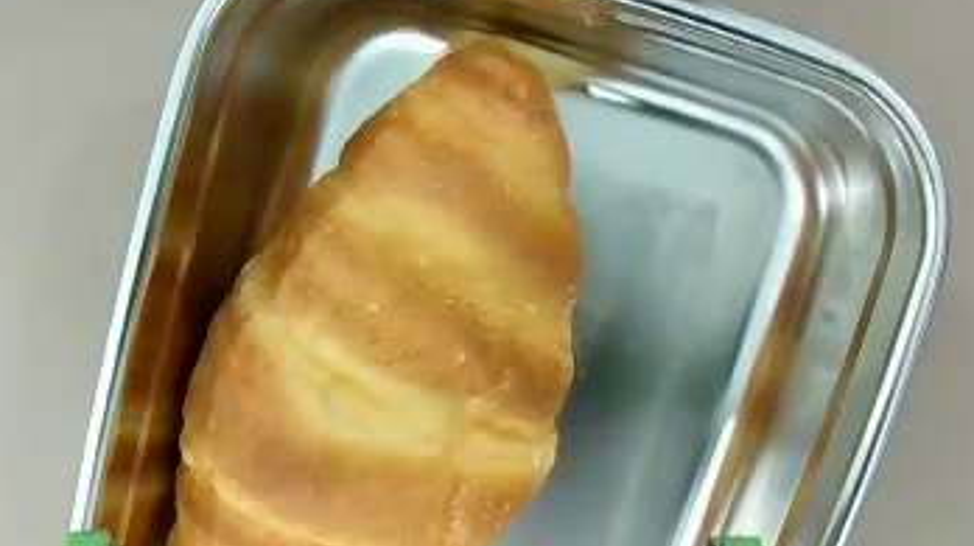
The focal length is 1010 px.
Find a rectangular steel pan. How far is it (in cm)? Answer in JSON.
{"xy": [790, 404], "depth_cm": 18.5}
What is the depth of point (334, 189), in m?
0.18
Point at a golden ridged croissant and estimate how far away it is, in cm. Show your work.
Location: (379, 359)
Edge pixels: (209, 338), (560, 411)
Size in pixels = √((560 - 209)² + (411 - 338)²) = 359 px
True size ≈ 6.5 cm
Depth = focal length × true size / size in pixels = 1010 × 6.5 / 359 = 18.3 cm
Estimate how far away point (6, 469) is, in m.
0.23
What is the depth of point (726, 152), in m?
0.20
